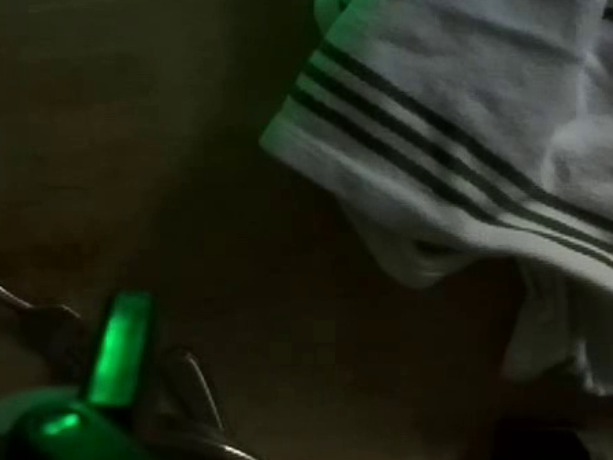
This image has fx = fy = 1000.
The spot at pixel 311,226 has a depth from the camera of 0.513 m.
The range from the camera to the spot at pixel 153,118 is 0.493 m.
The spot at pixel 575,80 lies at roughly 0.459 m from the camera.
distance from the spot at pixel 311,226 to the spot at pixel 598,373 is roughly 0.159 m
